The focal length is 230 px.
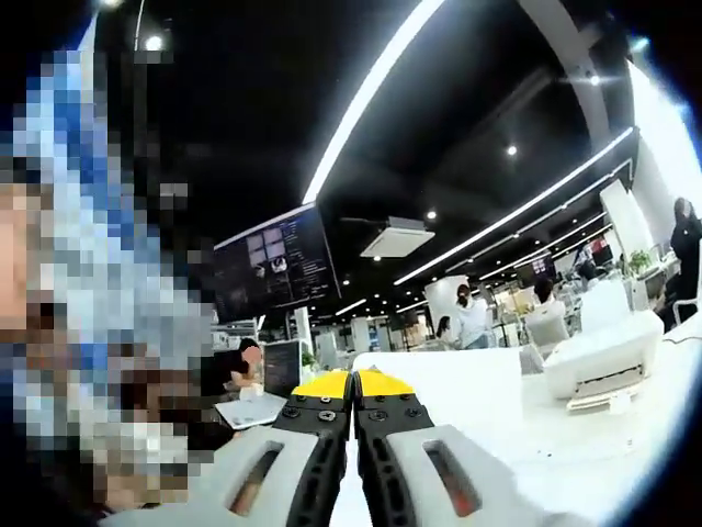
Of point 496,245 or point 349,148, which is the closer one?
point 349,148

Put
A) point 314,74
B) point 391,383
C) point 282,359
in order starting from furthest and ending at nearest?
point 314,74 > point 282,359 > point 391,383

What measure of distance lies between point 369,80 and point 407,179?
167.2 cm

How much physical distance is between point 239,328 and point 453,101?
16.481 ft

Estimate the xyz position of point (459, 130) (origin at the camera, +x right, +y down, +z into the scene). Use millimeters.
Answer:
(1155, -1482, 1982)

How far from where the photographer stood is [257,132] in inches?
68.33

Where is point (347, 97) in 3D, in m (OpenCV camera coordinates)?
(-0.043, -1.451, 1.582)

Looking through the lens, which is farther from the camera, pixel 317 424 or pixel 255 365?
pixel 255 365

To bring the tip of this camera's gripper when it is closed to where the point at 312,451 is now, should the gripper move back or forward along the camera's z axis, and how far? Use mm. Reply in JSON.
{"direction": "back", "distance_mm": 81}

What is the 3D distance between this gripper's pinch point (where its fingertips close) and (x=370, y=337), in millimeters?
5198

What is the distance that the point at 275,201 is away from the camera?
2.661m

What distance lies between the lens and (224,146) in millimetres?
1765

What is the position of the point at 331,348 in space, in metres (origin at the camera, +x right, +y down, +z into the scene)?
(-0.347, 1.388, 3.753)

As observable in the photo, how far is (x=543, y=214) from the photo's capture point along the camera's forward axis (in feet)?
12.054

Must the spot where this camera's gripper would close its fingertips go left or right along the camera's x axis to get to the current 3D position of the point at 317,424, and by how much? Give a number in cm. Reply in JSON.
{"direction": "left", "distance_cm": 2.3}

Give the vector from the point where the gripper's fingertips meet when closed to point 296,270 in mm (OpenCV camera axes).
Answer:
(-209, -43, 678)

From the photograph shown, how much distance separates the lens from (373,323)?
522.3 cm

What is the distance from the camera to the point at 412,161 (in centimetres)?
241.8

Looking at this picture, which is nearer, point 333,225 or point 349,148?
point 349,148

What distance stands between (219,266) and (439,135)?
7.811 feet

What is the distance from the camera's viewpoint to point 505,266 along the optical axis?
5.548 metres

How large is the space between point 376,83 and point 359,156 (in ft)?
3.691

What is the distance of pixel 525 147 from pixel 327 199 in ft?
9.230

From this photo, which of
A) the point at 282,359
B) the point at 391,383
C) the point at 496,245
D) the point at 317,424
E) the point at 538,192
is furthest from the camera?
the point at 496,245

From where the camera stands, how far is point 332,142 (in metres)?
1.617

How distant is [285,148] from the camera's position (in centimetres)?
198.7

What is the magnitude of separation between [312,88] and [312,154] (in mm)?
741
